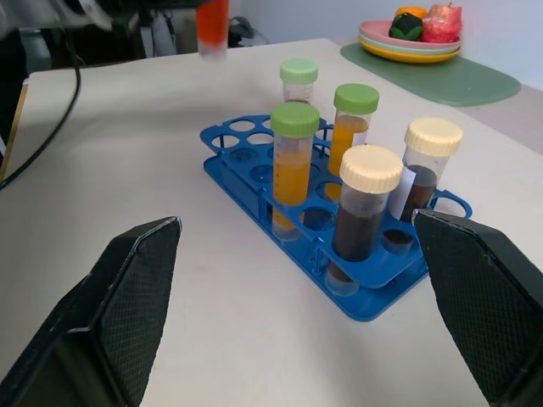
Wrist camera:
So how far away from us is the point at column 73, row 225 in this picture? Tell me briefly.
0.306 m, roughly.

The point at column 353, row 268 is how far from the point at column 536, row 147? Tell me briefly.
approx 0.365 m

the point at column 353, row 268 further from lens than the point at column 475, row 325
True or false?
True

